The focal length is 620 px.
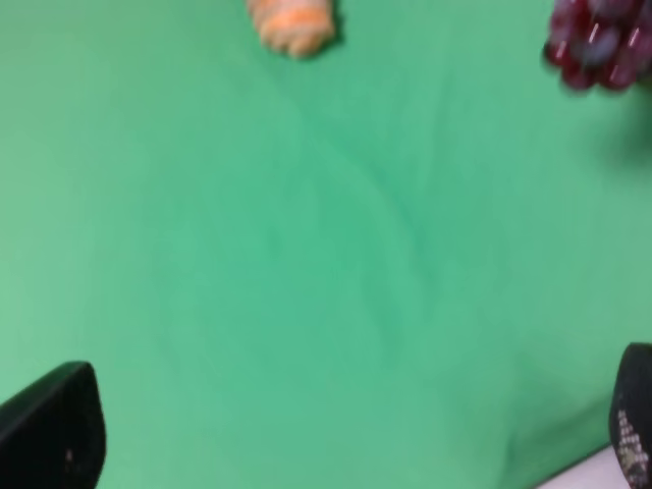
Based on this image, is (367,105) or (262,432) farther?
(367,105)

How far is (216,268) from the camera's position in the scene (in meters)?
0.453

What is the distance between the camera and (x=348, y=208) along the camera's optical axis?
0.463 metres

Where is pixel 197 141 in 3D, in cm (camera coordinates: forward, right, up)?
(47.8, -9.8, 7.7)

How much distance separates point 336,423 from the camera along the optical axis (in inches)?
16.76

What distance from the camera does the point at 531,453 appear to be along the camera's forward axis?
1.386 feet

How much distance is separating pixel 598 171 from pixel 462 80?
0.123 meters

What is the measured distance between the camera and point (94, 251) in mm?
458

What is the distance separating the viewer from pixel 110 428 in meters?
0.427

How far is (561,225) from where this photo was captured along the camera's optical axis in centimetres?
45.8

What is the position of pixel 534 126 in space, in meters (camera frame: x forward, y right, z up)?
(0.475, 0.160, 0.087)

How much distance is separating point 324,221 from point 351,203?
0.082 ft

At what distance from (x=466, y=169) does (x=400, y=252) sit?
0.081m

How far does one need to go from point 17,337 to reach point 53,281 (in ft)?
0.148

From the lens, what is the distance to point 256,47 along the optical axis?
0.498m

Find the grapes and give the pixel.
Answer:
(596,46)

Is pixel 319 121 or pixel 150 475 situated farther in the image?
pixel 319 121

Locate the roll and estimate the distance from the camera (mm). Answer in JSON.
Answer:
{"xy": [292, 22], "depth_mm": 471}
